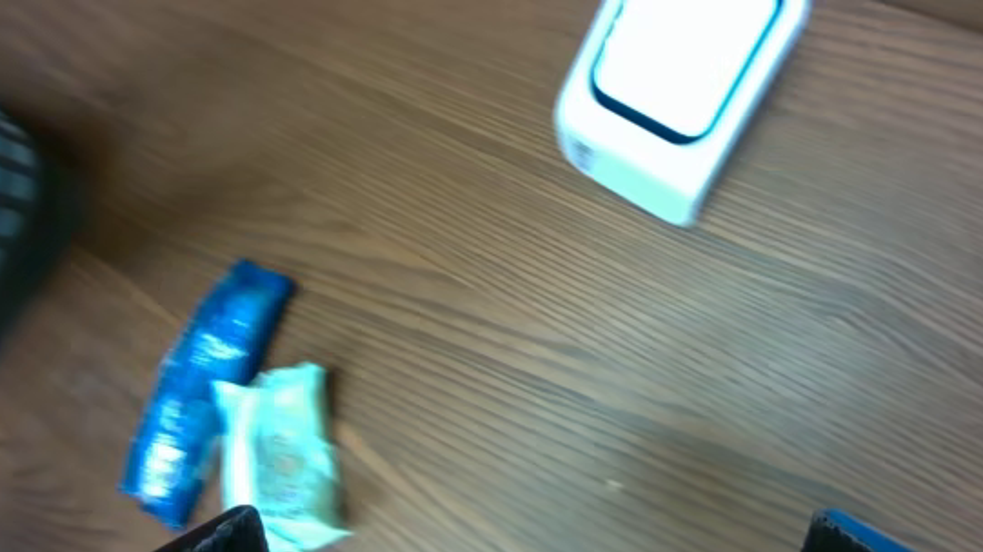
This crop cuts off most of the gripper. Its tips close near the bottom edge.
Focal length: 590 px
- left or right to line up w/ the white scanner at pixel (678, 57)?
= right
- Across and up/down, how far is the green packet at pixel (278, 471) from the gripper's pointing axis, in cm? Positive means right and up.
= [-15.5, -15.9]
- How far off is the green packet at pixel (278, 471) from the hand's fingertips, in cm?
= 31.0
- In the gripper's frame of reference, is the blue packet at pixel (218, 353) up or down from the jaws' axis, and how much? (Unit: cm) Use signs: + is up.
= -10.6
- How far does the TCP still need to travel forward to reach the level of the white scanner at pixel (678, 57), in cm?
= 23.8
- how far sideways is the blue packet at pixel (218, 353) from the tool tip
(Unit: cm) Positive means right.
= -20.6
